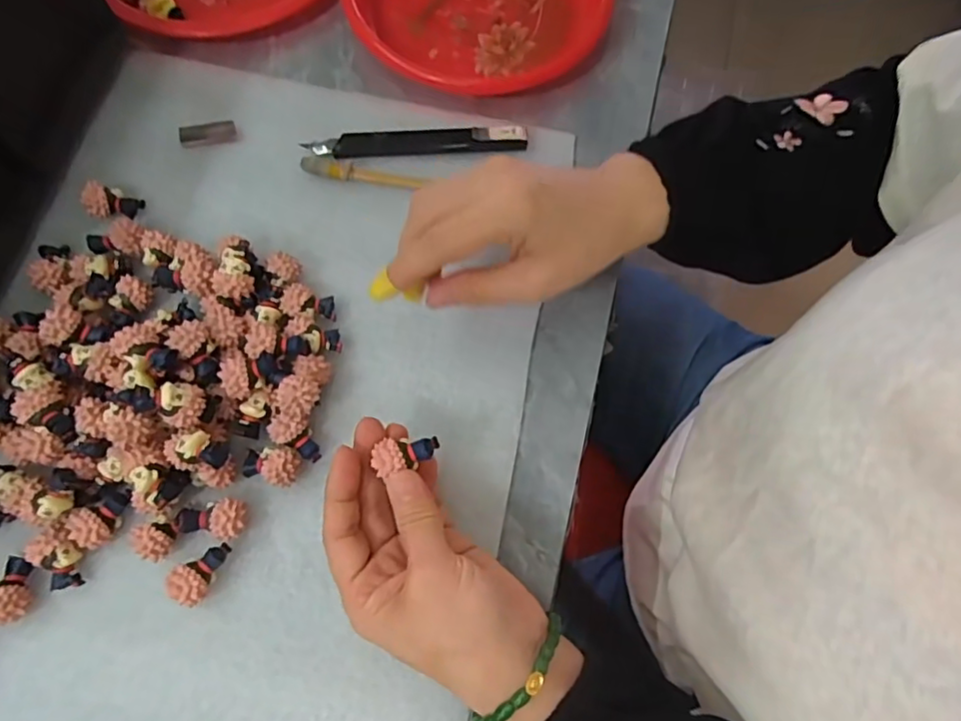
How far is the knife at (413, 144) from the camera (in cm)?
37.1
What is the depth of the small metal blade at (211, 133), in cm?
36.8
